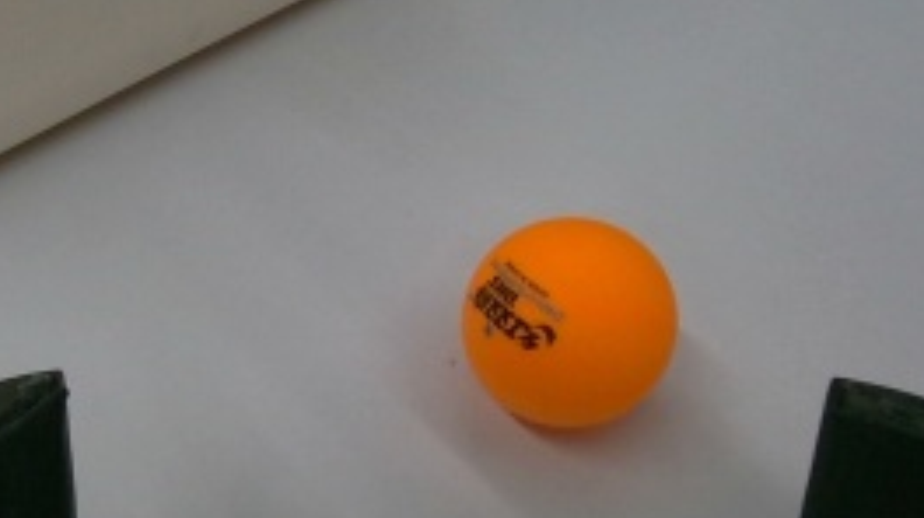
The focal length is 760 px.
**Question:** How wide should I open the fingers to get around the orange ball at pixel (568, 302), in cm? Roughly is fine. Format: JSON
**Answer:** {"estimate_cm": 4}

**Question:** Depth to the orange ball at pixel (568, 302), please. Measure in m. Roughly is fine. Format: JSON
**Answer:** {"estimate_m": 0.13}

